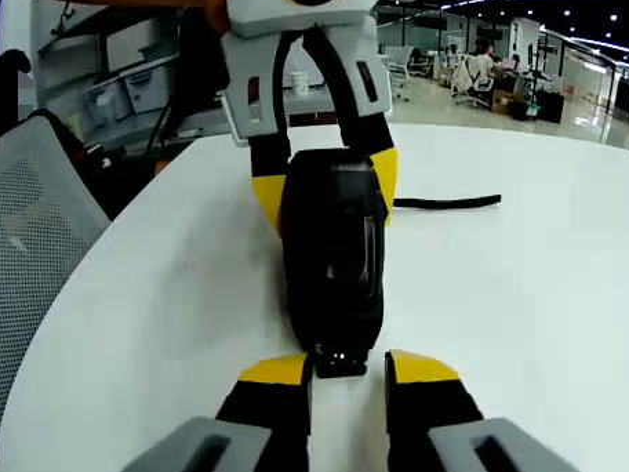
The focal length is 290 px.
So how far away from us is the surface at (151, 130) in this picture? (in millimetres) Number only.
918
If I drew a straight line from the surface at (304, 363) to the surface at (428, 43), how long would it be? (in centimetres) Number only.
649.1
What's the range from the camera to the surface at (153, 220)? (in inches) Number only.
10.2
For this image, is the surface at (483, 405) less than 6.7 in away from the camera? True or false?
true
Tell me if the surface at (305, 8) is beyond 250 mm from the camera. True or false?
false
